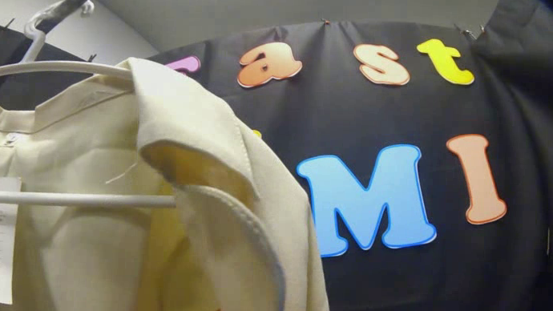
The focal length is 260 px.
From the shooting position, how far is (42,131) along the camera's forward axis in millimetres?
117

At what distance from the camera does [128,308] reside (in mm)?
99

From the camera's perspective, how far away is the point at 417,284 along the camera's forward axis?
0.478 metres

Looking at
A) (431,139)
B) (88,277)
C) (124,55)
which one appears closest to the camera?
(88,277)

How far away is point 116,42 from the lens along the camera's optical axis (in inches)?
70.44

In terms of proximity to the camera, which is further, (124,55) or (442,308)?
(124,55)

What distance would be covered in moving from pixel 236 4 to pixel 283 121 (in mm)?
1894

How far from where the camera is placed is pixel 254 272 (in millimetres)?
78

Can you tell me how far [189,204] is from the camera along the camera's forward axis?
8.5 centimetres

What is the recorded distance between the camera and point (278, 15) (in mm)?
2080

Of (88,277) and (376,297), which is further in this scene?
(376,297)

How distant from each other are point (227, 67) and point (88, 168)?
2.852 feet

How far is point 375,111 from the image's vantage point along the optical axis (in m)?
0.698

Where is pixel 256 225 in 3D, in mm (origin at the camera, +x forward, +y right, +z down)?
(78, -6, 25)

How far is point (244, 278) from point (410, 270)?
0.594 metres

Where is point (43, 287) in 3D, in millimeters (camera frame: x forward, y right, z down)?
(83, -137, 82)

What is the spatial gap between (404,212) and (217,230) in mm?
597

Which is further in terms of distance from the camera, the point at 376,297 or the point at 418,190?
the point at 418,190

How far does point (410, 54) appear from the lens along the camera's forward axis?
780 millimetres

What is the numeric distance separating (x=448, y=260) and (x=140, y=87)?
70.6cm

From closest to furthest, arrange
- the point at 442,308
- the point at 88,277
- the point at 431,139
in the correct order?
1. the point at 88,277
2. the point at 442,308
3. the point at 431,139

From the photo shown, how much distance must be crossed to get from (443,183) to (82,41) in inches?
96.57

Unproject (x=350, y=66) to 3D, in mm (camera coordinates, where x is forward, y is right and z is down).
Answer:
(787, 251, -340)
